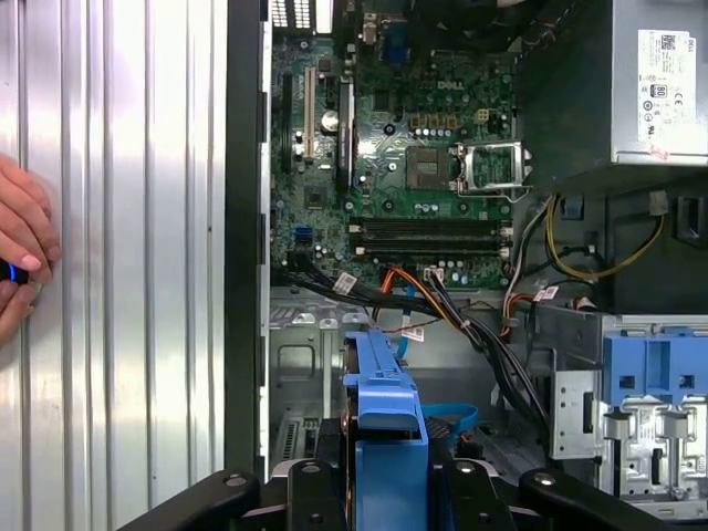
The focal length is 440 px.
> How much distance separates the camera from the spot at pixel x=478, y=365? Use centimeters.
45.7 centimeters
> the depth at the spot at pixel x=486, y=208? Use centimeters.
43.9 centimeters
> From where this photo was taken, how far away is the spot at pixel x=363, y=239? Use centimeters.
42.1 centimeters
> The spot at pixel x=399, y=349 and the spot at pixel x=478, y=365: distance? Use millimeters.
125 millimeters
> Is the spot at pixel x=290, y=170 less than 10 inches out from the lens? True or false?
false
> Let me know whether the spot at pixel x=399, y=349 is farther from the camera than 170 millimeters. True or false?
true
